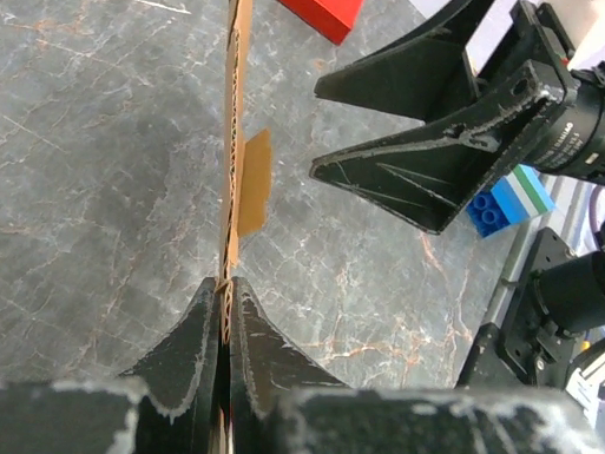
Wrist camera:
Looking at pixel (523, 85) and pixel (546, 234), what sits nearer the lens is pixel (523, 85).
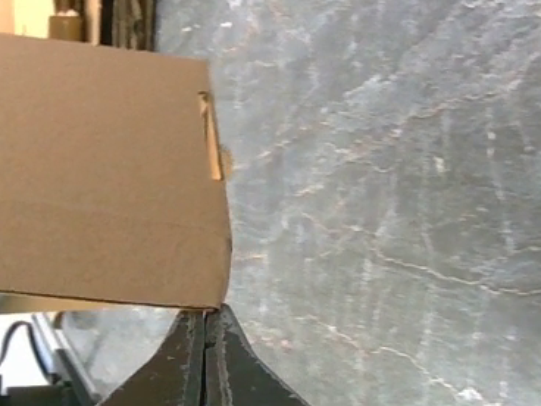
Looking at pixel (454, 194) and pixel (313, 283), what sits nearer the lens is pixel (454, 194).
